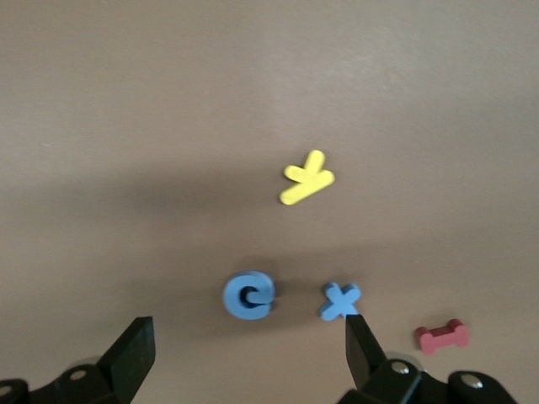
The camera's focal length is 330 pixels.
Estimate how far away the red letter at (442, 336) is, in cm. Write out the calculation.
Actual size ≈ 3.5 cm
Edges: (417, 343), (467, 330)
Apparent size = sqrt((467 - 417)^2 + (343 - 330)^2) = 52 px
Distance = focal length * actual size / apparent size = 330 * 3.5 / 52 = 22.2 cm
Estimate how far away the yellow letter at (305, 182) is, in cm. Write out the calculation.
Actual size ≈ 1.9 cm
Edges: (296, 166), (311, 194)
Apparent size = sqrt((311 - 296)^2 + (194 - 166)^2) = 32 px
Distance = focal length * actual size / apparent size = 330 * 1.9 / 32 = 19.6 cm
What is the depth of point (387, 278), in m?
0.215
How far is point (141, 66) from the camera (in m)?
0.186
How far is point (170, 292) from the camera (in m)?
0.215
